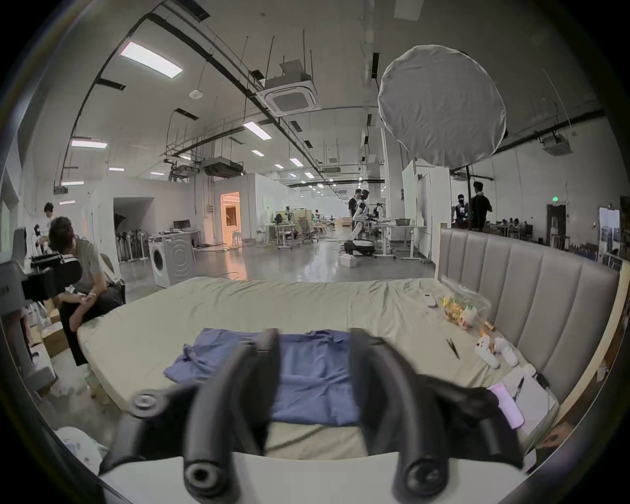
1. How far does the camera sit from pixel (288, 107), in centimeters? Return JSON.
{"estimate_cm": 296.4}
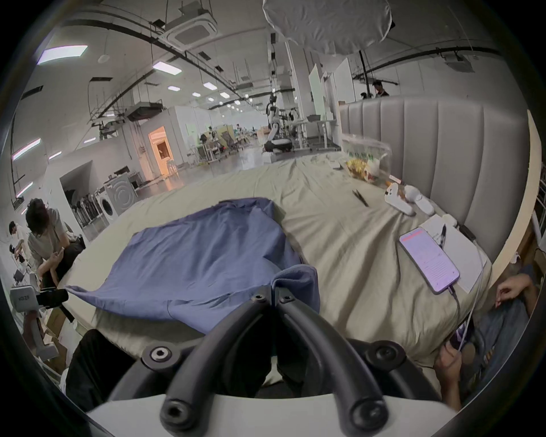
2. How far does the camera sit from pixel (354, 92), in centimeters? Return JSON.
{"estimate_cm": 174.3}
